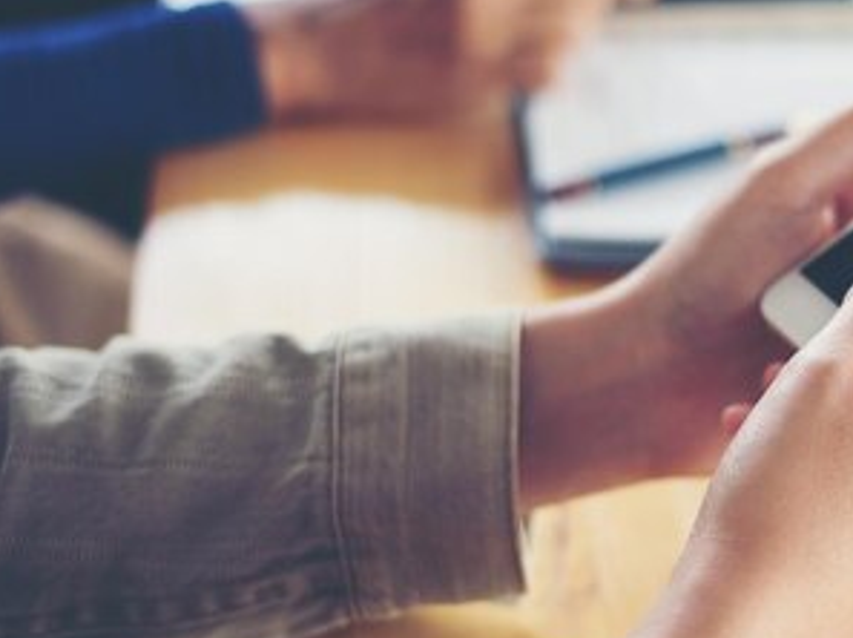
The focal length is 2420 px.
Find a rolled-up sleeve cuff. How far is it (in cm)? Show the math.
Position in the image: (429, 464)
Opposite edges: (420, 602), (435, 326)
Span in pixels = sqrt((435 - 420)**2 + (602 - 326)**2) = 276 px
Real span ~ 8.2 cm
Depth = focal length * real span / span in pixels = 2420 * 8.2 / 276 = 71.9 cm
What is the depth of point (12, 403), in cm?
71.4
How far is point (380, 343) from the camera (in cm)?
73.7
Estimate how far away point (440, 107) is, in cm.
92.8
